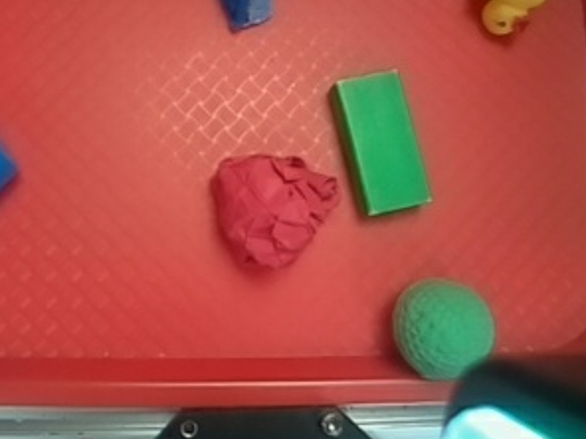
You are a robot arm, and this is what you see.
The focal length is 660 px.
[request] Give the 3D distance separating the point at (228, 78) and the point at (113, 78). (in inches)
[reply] 2.1 in
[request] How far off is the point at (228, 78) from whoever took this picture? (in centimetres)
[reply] 30.3 cm
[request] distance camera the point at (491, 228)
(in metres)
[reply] 0.320 m
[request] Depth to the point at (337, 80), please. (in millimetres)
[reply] 313 mm
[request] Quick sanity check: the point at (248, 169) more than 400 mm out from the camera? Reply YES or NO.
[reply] NO
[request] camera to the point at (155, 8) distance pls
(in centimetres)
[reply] 29.9 cm
